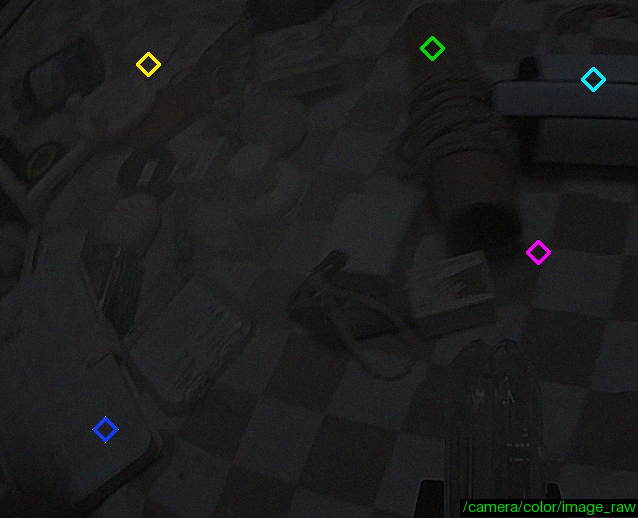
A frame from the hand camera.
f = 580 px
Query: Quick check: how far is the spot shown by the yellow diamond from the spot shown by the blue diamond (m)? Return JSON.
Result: {"estimate_m": 0.326}
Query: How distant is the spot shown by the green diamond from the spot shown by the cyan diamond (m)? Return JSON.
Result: {"estimate_m": 0.111}
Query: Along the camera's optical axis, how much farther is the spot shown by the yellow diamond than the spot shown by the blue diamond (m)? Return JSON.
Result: {"estimate_m": 0.192}
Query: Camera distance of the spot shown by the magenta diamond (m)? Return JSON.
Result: {"estimate_m": 0.281}
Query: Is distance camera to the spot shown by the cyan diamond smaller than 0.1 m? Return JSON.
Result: {"estimate": false}
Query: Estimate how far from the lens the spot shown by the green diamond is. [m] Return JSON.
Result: {"estimate_m": 0.344}
